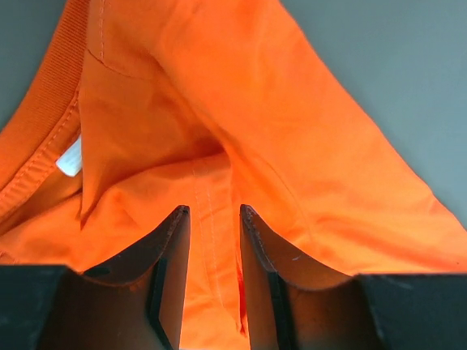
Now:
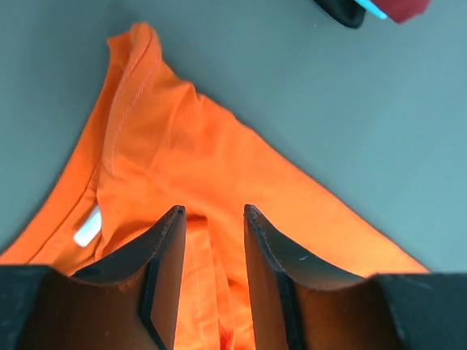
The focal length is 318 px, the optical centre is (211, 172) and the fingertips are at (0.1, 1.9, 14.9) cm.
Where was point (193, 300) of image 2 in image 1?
[207, 249]
